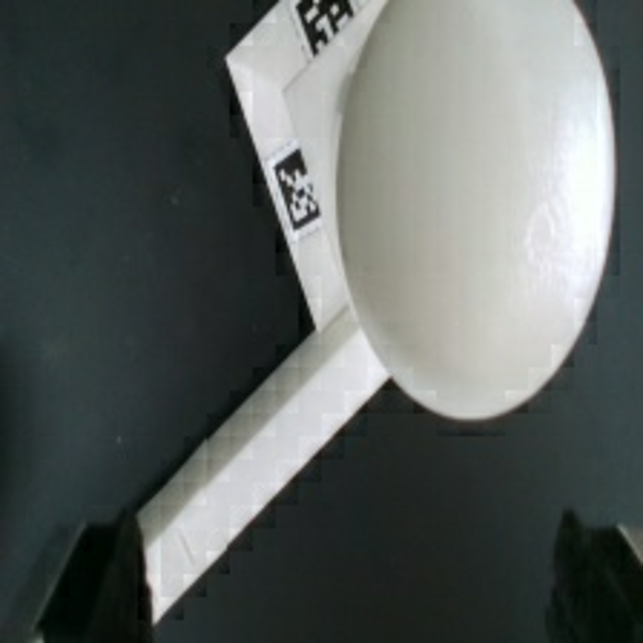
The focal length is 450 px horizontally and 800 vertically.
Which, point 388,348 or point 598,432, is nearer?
point 388,348

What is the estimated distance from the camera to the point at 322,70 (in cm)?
15.8

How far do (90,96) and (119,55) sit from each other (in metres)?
0.016

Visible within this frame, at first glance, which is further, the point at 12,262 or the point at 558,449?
the point at 558,449

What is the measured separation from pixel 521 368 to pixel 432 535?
0.189 meters

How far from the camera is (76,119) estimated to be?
0.203 meters

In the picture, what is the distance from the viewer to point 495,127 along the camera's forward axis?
9.2cm

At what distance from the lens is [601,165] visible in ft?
0.307

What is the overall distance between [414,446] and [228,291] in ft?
0.383

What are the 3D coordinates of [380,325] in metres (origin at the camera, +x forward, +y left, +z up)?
(0.102, -0.012, -0.001)

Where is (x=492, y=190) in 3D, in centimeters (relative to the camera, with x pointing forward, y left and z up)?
(9.3, -3.4, 1.4)

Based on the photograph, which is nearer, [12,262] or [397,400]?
[12,262]

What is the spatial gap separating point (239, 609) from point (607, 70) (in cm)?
26.2

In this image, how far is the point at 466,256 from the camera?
0.095 meters

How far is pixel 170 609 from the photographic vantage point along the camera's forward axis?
0.251 m

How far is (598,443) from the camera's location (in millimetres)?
284

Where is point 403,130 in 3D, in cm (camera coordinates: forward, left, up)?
(9.4, -1.6, 2.2)

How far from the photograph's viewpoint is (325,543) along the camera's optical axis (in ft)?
0.857

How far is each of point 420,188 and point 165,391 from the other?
174 millimetres

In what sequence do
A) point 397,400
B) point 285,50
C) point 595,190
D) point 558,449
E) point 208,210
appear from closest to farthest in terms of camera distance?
point 595,190 < point 285,50 < point 208,210 < point 397,400 < point 558,449

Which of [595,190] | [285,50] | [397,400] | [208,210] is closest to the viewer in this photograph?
[595,190]

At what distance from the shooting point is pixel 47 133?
0.202 meters

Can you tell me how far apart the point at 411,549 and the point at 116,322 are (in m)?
0.179
